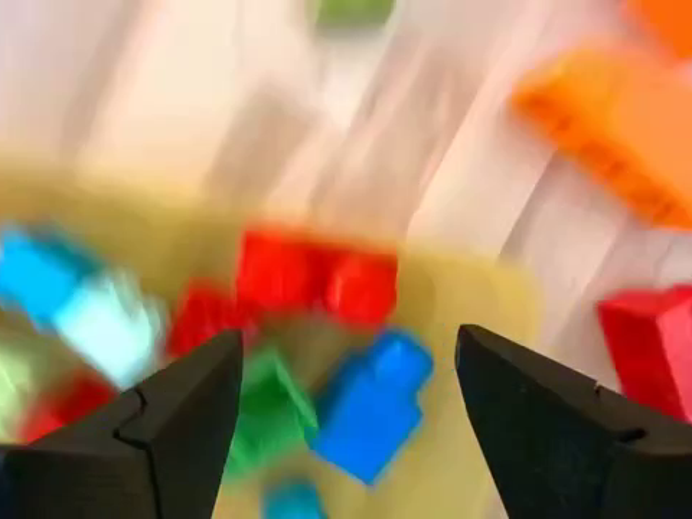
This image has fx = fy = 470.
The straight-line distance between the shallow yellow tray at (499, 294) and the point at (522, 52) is 105 millimetres.
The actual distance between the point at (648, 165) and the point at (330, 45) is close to 132 millimetres.
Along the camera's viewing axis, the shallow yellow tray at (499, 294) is 220 millimetres out.
